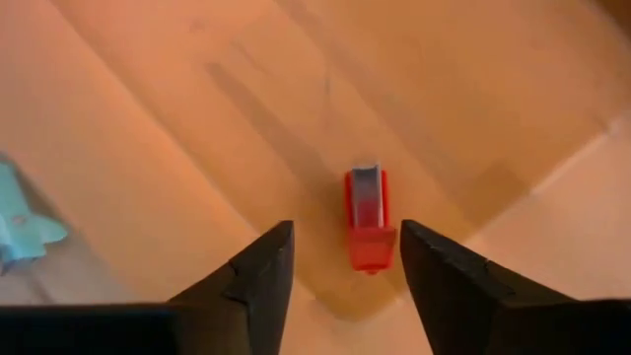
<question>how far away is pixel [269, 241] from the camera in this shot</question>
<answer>In this image, the depth of pixel [269, 241] is roughly 0.088 m.</answer>
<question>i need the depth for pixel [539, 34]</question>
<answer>The range from the camera to pixel [539, 34] is 0.130 m.</answer>
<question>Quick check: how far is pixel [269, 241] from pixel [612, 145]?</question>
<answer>Pixel [269, 241] and pixel [612, 145] sit about 0.145 m from each other.</answer>
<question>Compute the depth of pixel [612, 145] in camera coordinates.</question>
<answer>Judging by eye, pixel [612, 145] is 0.131 m from the camera.</answer>
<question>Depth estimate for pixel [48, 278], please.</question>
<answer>Pixel [48, 278] has a depth from the camera of 0.159 m.</answer>
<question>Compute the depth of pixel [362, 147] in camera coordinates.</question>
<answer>The camera is separated from pixel [362, 147] by 0.140 m.</answer>
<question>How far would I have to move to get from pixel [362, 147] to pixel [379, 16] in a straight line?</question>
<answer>distance from pixel [362, 147] to pixel [379, 16] is roughly 0.056 m</answer>
